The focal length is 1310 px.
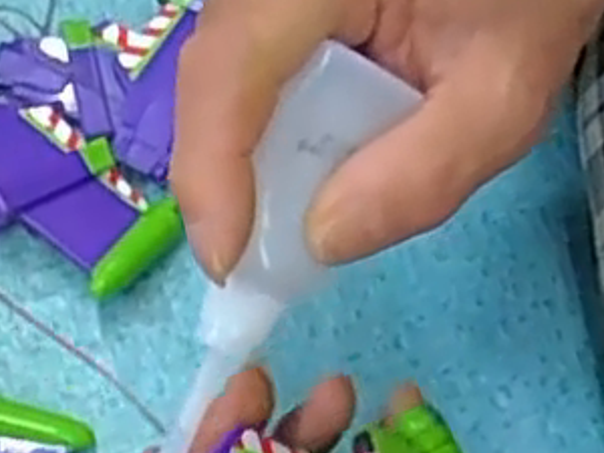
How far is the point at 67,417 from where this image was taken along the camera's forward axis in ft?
1.27

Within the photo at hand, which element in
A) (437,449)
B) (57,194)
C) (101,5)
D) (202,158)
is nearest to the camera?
(202,158)

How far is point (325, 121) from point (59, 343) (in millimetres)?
173

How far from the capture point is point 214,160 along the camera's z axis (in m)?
0.24

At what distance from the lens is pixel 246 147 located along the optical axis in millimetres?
247

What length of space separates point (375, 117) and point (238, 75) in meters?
0.03

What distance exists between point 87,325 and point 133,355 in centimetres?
1.8

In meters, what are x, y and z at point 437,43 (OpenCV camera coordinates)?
(0.028, -0.038, 0.272)

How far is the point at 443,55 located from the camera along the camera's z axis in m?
0.27

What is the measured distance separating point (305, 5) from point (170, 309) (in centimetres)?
17.7

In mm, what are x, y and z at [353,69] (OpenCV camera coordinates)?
(10, -31, 258)

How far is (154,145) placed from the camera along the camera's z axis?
0.41m

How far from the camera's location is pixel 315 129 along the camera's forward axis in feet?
0.84

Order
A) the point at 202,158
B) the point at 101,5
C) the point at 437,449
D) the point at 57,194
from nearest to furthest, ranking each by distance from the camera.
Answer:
the point at 202,158 < the point at 437,449 < the point at 57,194 < the point at 101,5

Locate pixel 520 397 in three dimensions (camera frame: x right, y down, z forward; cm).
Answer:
(6.6, 5.2, 40.5)

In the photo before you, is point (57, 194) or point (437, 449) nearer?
point (437, 449)

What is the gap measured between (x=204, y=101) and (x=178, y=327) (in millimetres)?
173

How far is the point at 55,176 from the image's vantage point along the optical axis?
15.81 inches

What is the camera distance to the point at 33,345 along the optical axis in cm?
39.9

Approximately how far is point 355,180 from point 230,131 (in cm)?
2.7

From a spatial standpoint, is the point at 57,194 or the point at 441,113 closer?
the point at 441,113

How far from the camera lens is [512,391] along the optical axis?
405 millimetres
